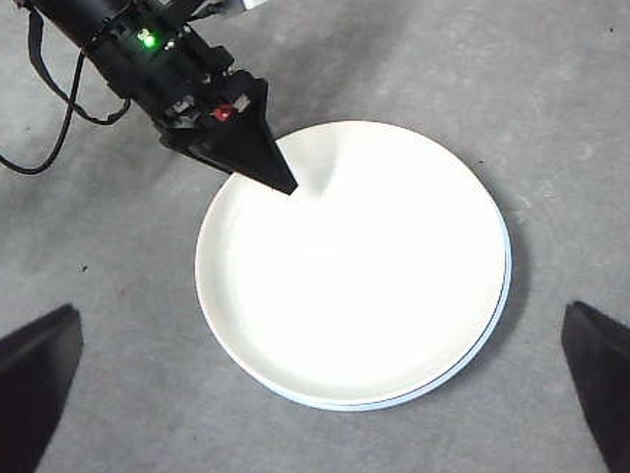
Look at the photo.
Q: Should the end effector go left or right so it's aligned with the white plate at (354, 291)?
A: right
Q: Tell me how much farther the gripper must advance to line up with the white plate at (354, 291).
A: approximately 27.3 centimetres
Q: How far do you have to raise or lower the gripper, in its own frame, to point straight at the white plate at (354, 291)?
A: down by 16.3 centimetres
